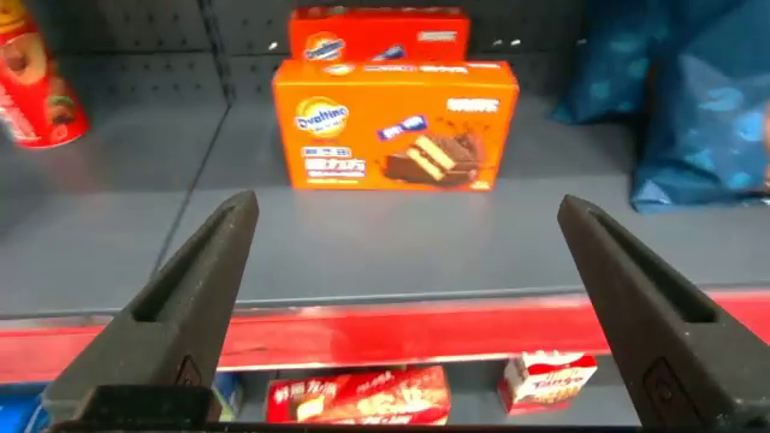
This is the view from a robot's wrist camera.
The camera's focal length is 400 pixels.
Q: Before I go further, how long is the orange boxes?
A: Approximately 17.2cm
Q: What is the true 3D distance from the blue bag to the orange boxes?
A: Approximately 24.0cm
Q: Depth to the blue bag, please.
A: Approximately 30.3cm
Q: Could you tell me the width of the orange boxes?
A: Approximately 10.2cm
